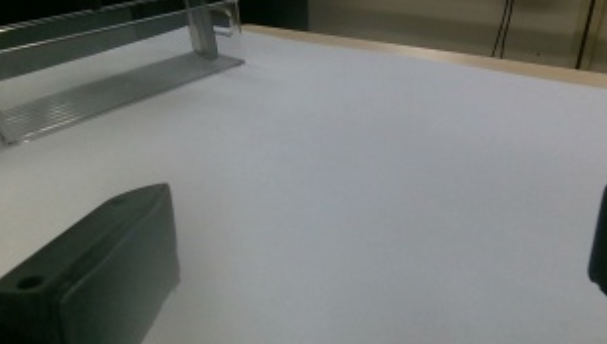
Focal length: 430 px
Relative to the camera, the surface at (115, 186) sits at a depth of 302 mm.
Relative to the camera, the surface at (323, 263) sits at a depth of 218 mm.
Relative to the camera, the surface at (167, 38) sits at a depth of 436 mm.
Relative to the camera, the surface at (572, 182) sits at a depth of 251 mm.
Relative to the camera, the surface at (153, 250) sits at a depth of 82 mm.
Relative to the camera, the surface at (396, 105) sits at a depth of 374 mm.
